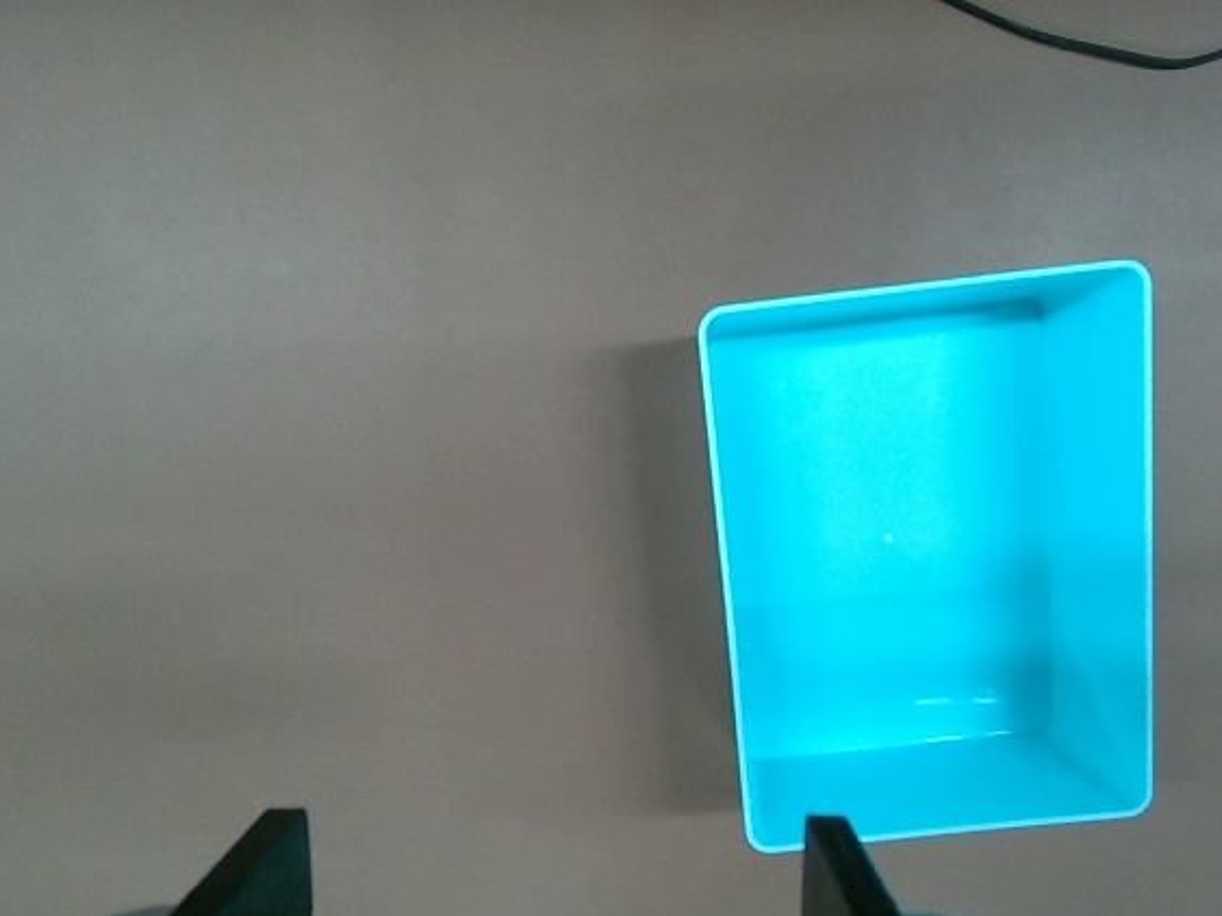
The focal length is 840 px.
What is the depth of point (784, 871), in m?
0.601
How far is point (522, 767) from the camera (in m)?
0.593
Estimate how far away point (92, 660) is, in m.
0.587
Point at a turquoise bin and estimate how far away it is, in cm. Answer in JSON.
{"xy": [930, 446], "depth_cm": 55.2}
